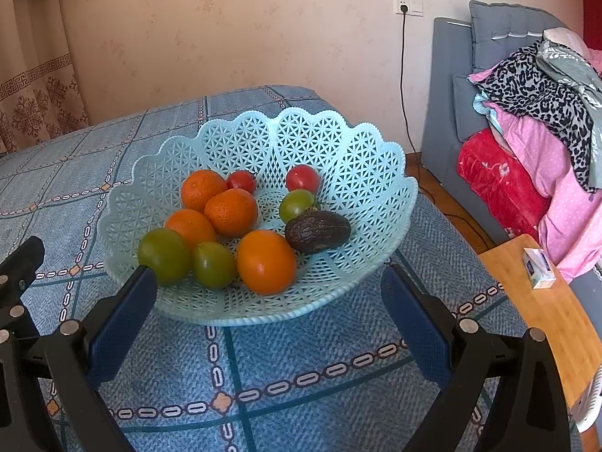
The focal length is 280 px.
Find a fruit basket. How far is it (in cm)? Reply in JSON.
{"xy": [361, 174], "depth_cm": 21.5}
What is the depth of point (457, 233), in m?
0.191
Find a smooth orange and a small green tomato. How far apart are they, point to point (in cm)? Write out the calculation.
Smooth orange: pixel (266, 261), depth ≈ 15.5 cm
Small green tomato: pixel (297, 206), depth ≈ 19.6 cm
Gap in the image plane ≈ 3.6 cm
Depth gap = 19.6 − 15.5 = 4.1 cm
Total distance = √(gap in the image plane² + depth gap²) = √(3.6² + 4.1²) = 5.5 cm
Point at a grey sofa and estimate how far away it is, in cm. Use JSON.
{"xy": [447, 74], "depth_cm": 109.4}
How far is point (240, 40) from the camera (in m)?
1.029
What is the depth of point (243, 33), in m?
1.012
